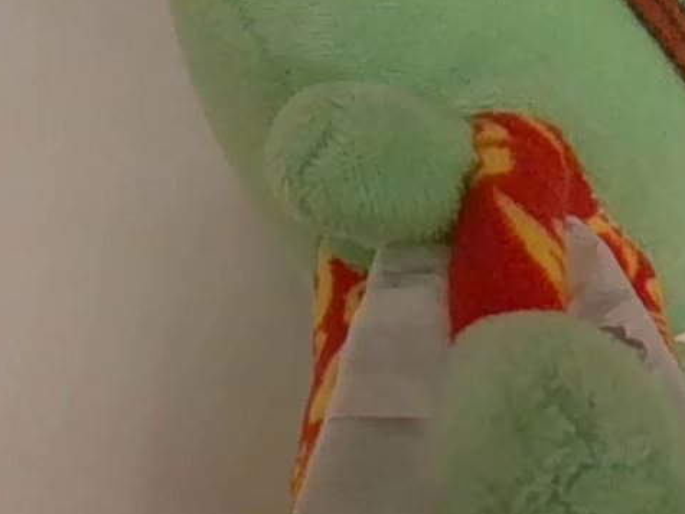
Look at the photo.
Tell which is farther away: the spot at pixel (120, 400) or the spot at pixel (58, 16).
the spot at pixel (58, 16)

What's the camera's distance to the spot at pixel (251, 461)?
201 millimeters

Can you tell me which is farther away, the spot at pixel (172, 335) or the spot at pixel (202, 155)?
the spot at pixel (202, 155)

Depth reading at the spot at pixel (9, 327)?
203 millimeters

